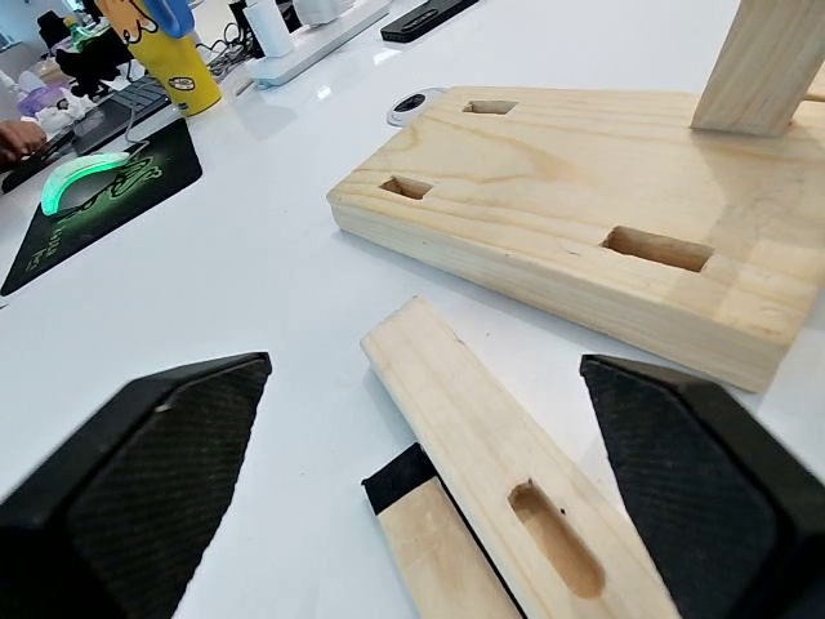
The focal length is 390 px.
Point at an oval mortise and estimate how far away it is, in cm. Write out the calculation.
Pixel: (557, 540)
Edges: (542, 551), (573, 530)
Span in the image = √((573 − 542)² + (551 − 530)²) = 37 px
Physical span ≈ 1.0 cm
Depth = focal length × physical span ÷ span in the image = 390 × 1.0 ÷ 37 = 10.5 cm
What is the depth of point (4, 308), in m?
0.372
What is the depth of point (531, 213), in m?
0.178
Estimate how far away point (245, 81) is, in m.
0.613
